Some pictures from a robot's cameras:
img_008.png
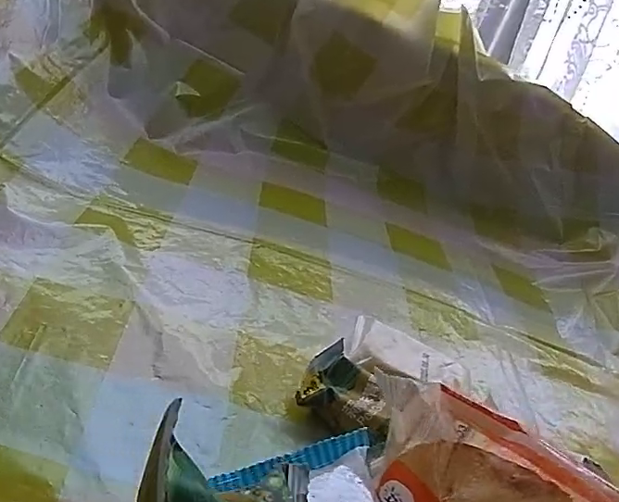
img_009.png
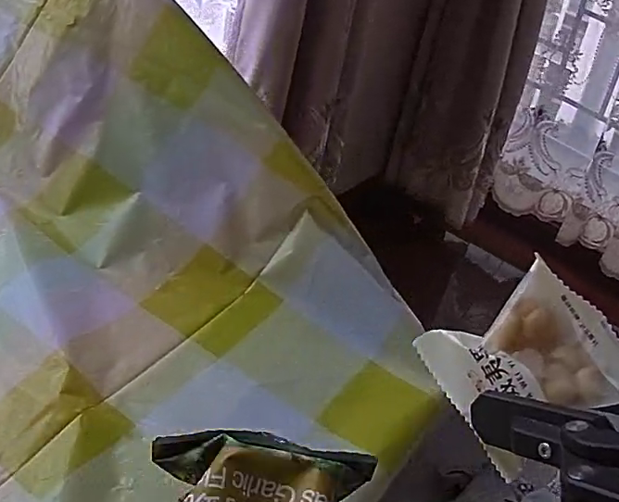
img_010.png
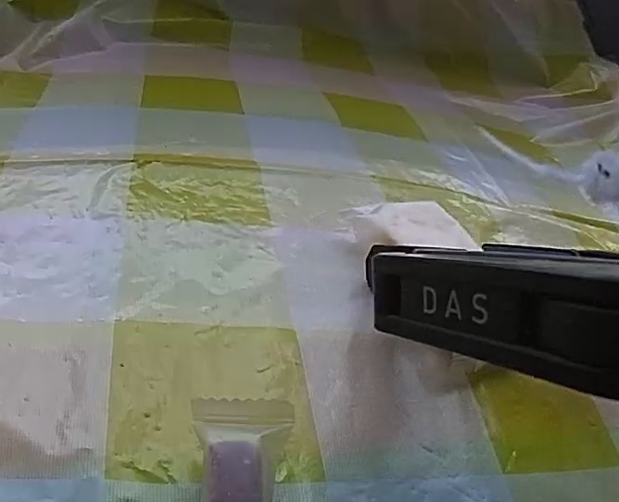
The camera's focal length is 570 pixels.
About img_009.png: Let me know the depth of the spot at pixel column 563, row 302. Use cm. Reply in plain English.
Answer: The depth is 18.7 cm.
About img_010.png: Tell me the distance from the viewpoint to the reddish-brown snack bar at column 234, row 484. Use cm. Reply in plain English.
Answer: About 11.7 cm.
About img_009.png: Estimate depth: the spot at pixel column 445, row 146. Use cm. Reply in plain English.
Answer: 160.6 cm or so.
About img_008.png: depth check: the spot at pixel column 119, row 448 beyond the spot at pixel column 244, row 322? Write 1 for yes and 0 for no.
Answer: 0
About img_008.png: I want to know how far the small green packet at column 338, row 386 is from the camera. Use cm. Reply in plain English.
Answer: Close to 27.0 cm.
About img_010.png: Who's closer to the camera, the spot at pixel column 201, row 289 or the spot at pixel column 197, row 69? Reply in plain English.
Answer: The closer one is the spot at pixel column 201, row 289.
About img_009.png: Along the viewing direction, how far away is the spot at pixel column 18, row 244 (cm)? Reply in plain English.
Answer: That's 29.7 cm.
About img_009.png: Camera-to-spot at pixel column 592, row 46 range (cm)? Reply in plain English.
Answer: Depth: 148.7 cm.
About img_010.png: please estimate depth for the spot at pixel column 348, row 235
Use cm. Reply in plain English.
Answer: Maybe 23.1 cm.
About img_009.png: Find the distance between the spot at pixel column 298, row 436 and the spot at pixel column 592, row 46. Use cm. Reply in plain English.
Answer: Straight line: 167.6 cm.
